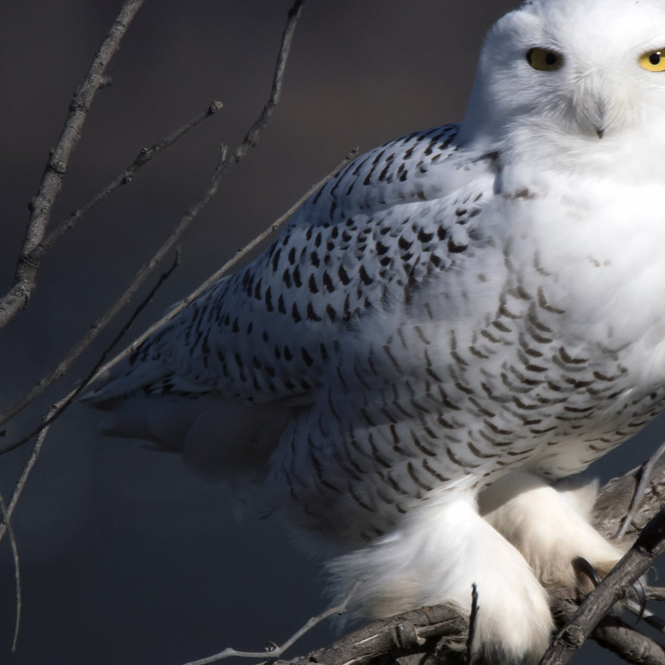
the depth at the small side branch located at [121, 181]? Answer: approx. 0.99 metres
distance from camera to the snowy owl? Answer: approx. 1.30 metres
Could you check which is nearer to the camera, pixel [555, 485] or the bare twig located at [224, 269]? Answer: the bare twig located at [224, 269]
